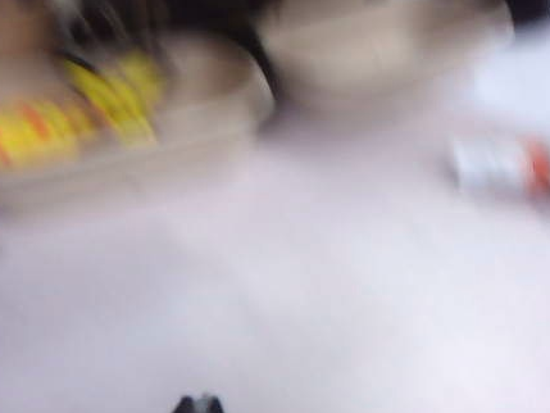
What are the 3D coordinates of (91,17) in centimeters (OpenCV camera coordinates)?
(-15.3, -15.8, 47.7)

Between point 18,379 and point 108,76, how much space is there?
20.0 centimetres

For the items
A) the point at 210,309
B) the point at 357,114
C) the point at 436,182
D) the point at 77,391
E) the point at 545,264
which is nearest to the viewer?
the point at 77,391

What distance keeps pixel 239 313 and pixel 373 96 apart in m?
0.180

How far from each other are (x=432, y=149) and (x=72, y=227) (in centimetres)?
22.5

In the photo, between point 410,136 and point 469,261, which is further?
point 410,136

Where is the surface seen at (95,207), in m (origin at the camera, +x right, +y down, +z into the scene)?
(-0.101, 0.000, 0.325)

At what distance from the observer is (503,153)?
0.338m

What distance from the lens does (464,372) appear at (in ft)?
0.797

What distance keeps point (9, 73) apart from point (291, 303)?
0.233m

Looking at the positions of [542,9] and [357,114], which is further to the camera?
[542,9]

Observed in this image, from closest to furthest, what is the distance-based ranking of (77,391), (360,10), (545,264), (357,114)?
(77,391) → (545,264) → (357,114) → (360,10)

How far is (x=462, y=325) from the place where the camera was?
26.2 centimetres

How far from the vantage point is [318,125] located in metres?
0.398

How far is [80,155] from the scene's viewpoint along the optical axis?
28.8cm

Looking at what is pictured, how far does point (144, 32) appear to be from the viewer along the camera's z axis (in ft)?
1.249

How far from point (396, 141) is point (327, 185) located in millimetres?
70

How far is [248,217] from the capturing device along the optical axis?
32.3 cm

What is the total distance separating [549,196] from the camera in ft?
1.089

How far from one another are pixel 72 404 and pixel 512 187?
24.9cm

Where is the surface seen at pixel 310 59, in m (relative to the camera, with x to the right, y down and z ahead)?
(0.028, -0.113, 0.444)

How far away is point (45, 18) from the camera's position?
1.166 feet

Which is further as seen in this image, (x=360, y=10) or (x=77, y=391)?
(x=360, y=10)
